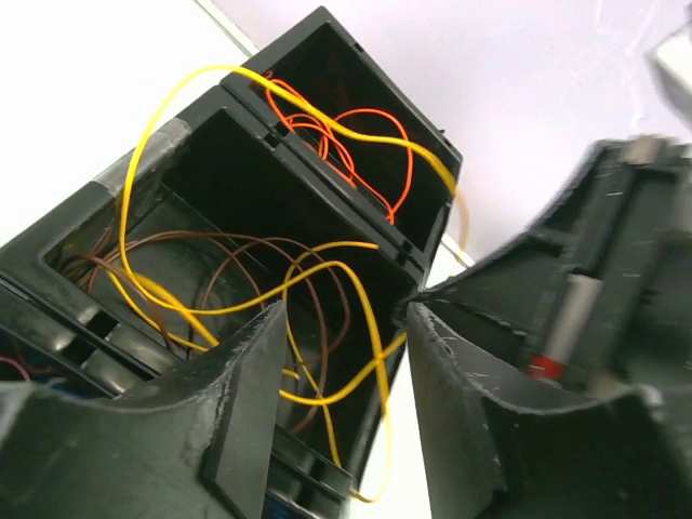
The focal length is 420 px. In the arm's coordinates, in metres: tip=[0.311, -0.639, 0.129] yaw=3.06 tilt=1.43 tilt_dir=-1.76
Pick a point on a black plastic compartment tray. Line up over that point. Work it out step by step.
Black plastic compartment tray: at (320, 60)
Where the gripper would land: (230, 369)
Offset right in the image ~ 0.012 m
Offset up in the image ~ 0.197 m
Image right, in the arm's axes = (cos(yaw), sin(yaw)) = (cos(3.06), sin(3.06)) = (-0.997, 0.082)
Image up, in the arm's axes = (-sin(yaw), cos(yaw)) = (-0.082, -0.997)
Move = offset right * image right + offset up * image up = 0.012 * (-0.997, 0.082) + 0.197 * (-0.082, -0.997) = (-0.028, -0.195) m
Target = tip + move = (0.311, -0.639) + (-0.028, -0.195) = (0.283, -0.834) m
Distance to move = sqrt((-0.028)**2 + (-0.195)**2) = 0.197 m
Lined up before the move (within 0.02 m)? 0.197 >= 0.02, so no
